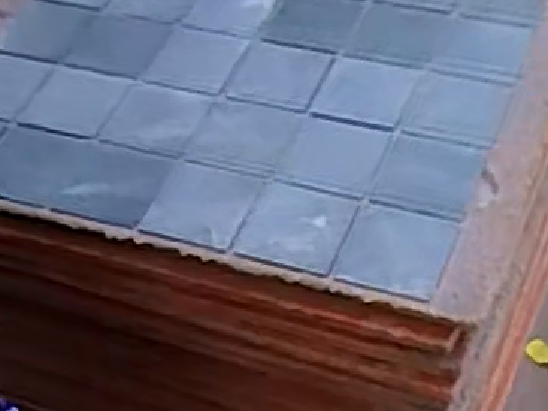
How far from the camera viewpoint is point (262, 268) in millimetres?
505

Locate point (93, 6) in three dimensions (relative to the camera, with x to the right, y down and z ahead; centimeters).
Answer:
(-10.4, -11.5, 61.5)

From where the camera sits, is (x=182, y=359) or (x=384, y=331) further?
(x=182, y=359)

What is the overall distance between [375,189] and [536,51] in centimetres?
12.7

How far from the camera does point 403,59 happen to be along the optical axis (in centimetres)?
58.2

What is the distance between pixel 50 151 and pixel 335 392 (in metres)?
0.20

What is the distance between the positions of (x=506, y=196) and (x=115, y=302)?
209mm

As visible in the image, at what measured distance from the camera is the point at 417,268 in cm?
48.3

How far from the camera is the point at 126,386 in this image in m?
0.58

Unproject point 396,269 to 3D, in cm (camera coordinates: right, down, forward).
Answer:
(5.8, 3.0, 48.6)

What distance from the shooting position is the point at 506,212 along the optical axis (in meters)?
0.51

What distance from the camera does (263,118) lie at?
1.858ft

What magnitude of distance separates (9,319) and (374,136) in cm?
22.6

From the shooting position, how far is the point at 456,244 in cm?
49.1

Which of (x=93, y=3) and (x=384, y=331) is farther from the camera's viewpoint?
(x=93, y=3)

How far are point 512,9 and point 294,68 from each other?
0.13 metres

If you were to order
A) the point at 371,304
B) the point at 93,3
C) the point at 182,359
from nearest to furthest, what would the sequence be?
the point at 371,304
the point at 182,359
the point at 93,3

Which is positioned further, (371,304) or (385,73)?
(385,73)

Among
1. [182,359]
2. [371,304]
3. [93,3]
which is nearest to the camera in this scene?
[371,304]

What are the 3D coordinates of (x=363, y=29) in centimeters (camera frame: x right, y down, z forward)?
(5.1, -10.0, 59.2)

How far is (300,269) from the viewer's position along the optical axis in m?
0.50

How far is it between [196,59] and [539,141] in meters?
0.20

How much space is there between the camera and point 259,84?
1.884 feet
